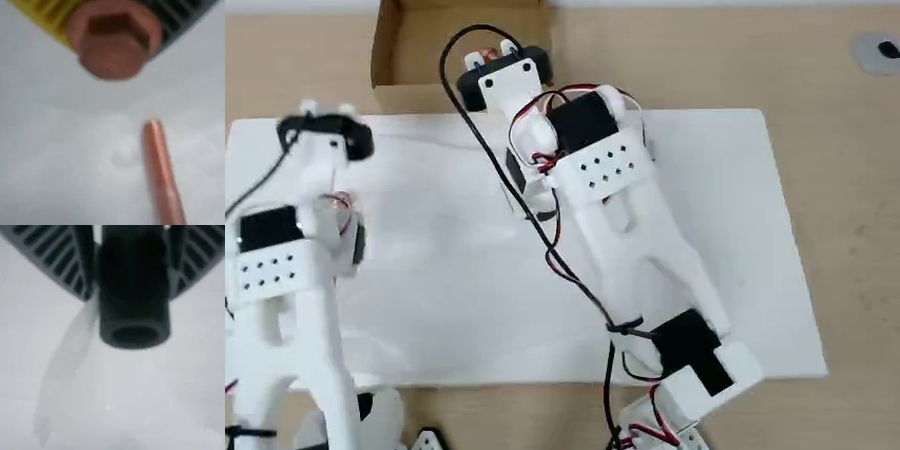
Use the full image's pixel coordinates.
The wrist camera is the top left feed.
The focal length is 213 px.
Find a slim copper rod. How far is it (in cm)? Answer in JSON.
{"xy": [162, 174], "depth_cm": 19.7}
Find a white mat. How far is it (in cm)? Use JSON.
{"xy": [31, 164], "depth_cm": 21.9}
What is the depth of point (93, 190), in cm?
21.5
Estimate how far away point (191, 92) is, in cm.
18.4
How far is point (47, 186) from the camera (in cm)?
22.1
